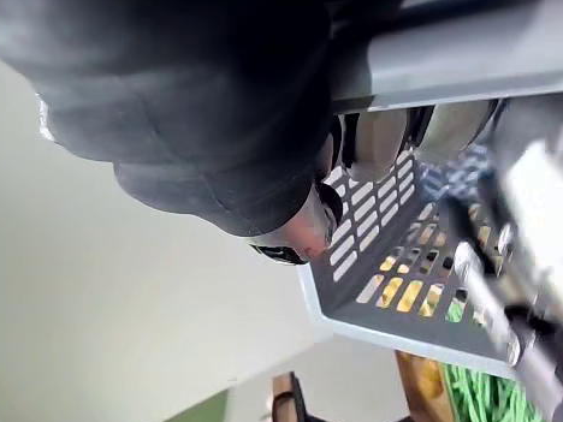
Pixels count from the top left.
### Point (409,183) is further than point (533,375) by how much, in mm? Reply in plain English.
212 millimeters more distance.

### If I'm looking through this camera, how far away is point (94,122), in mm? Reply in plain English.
I'd estimate 55 millimeters.

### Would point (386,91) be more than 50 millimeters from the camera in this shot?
Yes

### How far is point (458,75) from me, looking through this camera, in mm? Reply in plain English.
I'd estimate 60 millimeters.

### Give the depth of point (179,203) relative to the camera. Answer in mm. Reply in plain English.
Around 73 millimeters.

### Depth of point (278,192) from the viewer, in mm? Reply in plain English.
Its depth is about 74 millimeters.

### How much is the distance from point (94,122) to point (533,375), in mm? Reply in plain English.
My estimate is 198 millimeters.

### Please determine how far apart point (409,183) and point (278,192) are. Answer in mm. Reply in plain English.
~326 millimeters

